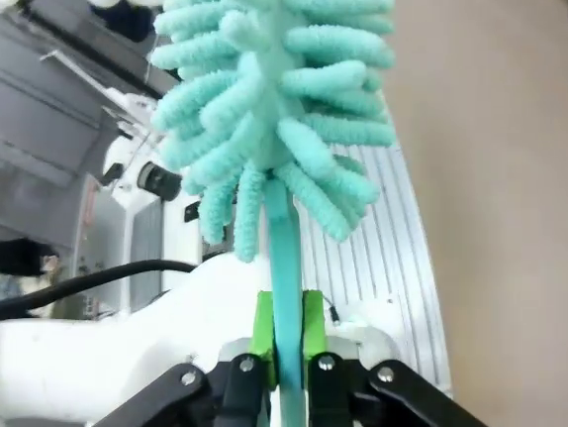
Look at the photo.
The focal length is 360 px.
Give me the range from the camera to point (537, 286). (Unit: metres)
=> Depth: 0.372 metres.
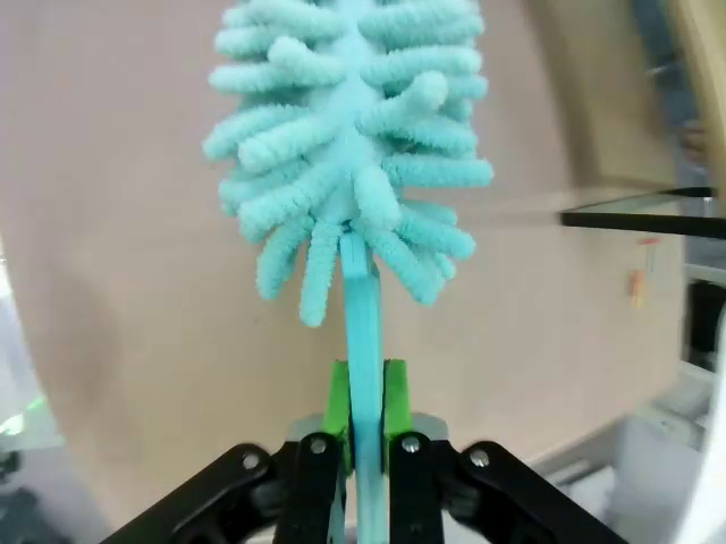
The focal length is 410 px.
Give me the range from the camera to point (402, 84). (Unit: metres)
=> Depth: 0.092 metres.
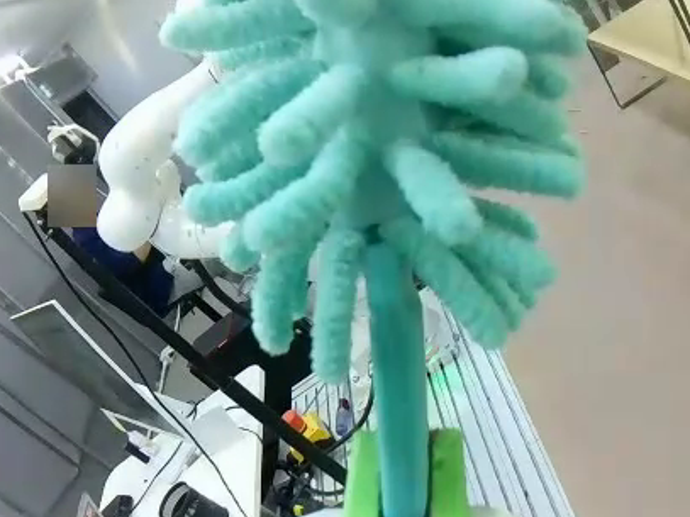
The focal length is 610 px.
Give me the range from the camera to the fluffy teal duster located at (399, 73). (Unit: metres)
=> Depth: 0.093 metres.
